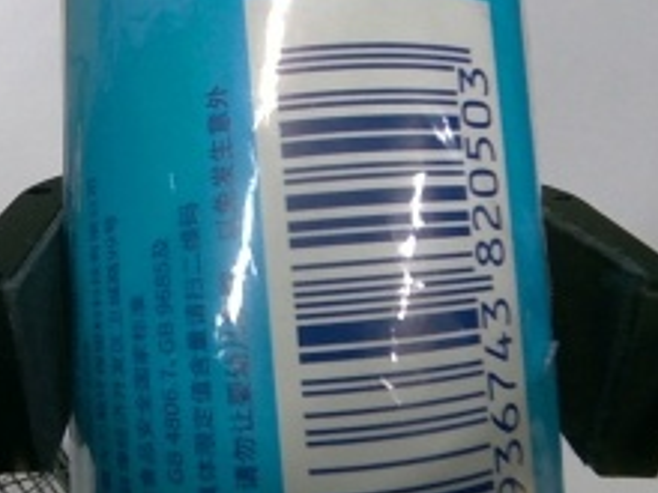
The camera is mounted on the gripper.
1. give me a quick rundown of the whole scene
A shiny blue package with a white barcode panel fills most of the view, with dark gripper jaws on its left and right. Printed text, mostly Chinese, runs sideways along its left part. The background is a plain light grey surface, with a bit of dark mesh at the bottom left.
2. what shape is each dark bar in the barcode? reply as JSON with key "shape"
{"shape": "rectangle"}
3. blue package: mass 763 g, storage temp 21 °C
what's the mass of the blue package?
The blue package has a mass of 763 g.
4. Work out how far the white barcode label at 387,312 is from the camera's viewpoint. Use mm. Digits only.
68
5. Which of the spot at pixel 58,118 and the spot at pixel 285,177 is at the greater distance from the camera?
spot at pixel 58,118
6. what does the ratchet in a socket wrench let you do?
It lets you keep turning a fastener in one direction by swinging the handle back and forth without removing the socket.
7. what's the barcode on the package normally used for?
It is scanned to identify the product, for example at a checkout or in a warehouse.
